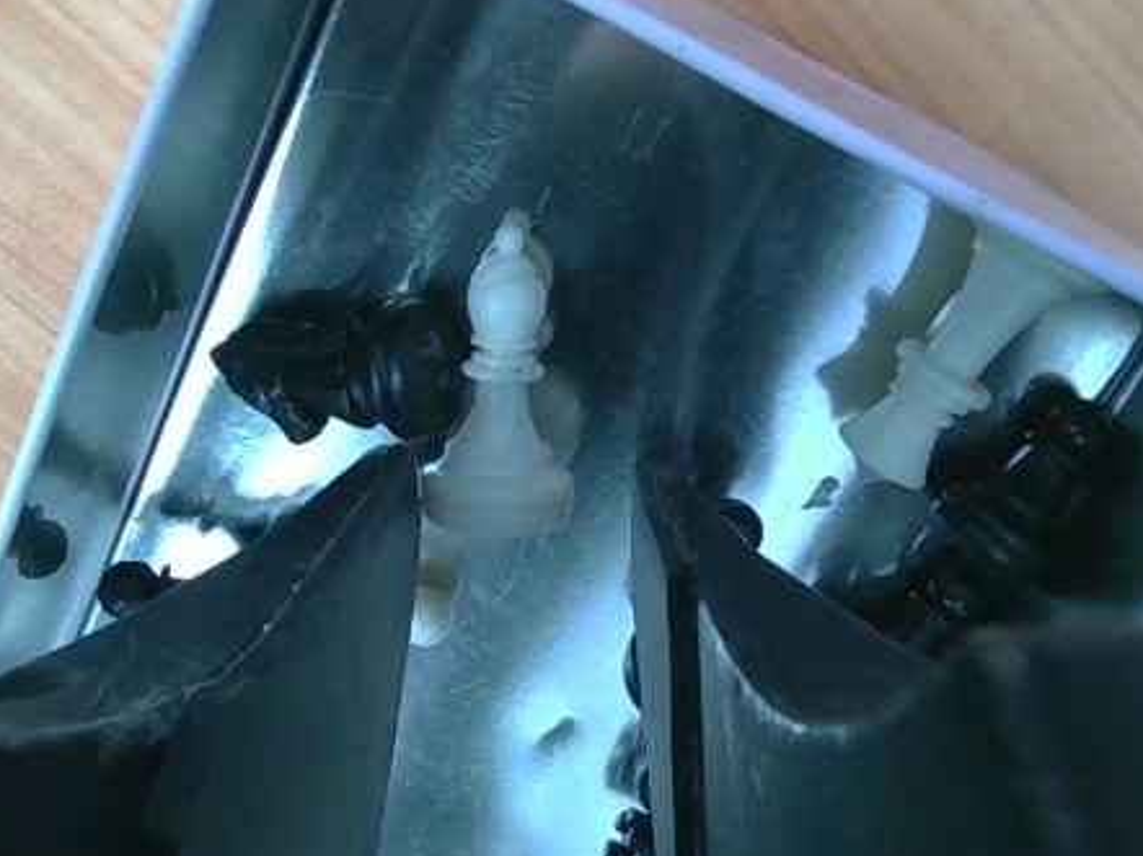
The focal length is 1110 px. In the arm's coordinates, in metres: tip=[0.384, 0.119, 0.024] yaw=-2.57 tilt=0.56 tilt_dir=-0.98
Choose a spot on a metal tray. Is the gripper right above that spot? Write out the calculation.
Metal tray: at (433, 73)
Where the gripper would land: (518, 479)
Gap right in the picture ≈ -0.009 m
Gap up in the picture ≈ 0.054 m
Picture right, in the arm's axes = (cos(yaw), sin(yaw)) = (cos(-2.57), sin(-2.57)) = (-0.841, -0.541)
Picture up, in the arm's axes = (-sin(yaw), cos(yaw)) = (0.541, -0.841)
Move = gap right * picture right + gap up * picture up = -0.009 * (-0.841, -0.541) + 0.054 * (0.541, -0.841) = (0.037, -0.041) m
Goal = tip + move = (0.384, 0.119) + (0.037, -0.041) = (0.421, 0.078) m
Length of the move = sqrt(0.037^2 + (-0.041)^2) = 0.055 m
Lined up (within 0.02 m)? 0.055 >= 0.02, so no
